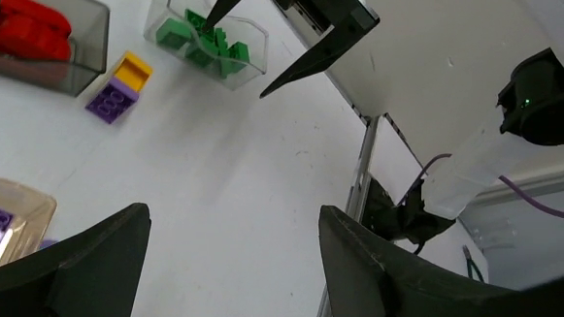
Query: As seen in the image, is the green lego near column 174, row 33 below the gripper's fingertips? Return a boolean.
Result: false
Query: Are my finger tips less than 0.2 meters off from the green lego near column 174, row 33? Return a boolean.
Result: false
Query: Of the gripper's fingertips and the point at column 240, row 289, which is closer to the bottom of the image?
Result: the point at column 240, row 289
